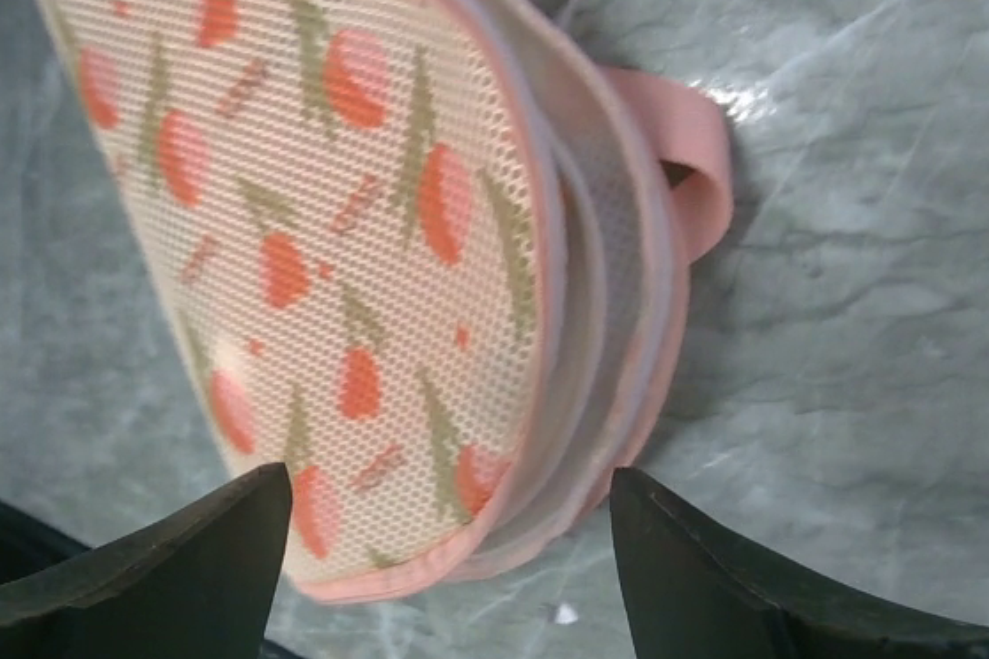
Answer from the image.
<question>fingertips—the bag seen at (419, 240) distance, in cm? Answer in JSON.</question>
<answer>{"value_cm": 6.8}</answer>
